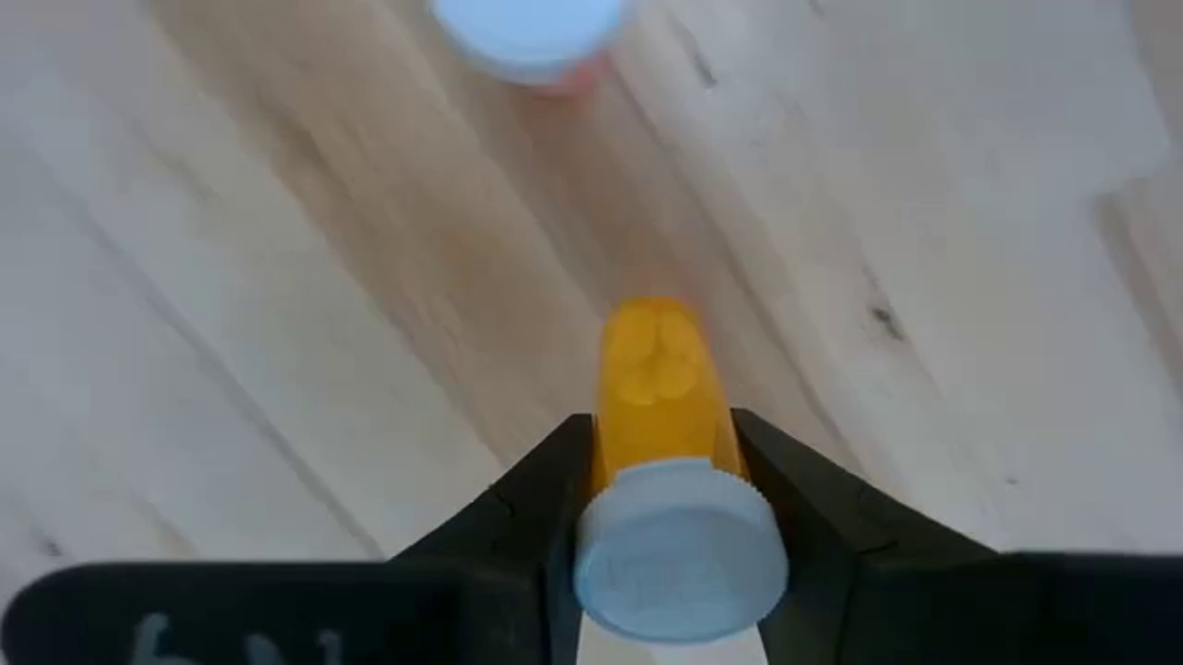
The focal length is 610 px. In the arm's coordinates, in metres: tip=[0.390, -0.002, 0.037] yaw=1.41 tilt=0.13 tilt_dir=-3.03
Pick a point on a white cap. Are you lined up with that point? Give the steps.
White cap: at (675, 542)
Where the gripper would land: (657, 438)
Gap right in the image ≈ 0.000 m
Gap up in the image ≈ 0.003 m
Image right, in the arm's axes = (cos(yaw), sin(yaw)) = (cos(1.41), sin(1.41)) = (0.160, 0.987)
Image up, in the arm's axes = (-sin(yaw), cos(yaw)) = (-0.987, 0.160)
Move = gap right × image right + gap up × image up = 0.000 × (0.160, 0.987) + 0.003 × (-0.987, 0.160) = (-0.003, 0.000) m
Goal = tip + move = (0.390, -0.002) + (-0.003, 0.000) = (0.387, -0.002) m
Length of the move = √((-0.003)² + 0.000²) = 0.003 m
Lined up (within 0.02 m)? 0.003 < 0.02, so yes
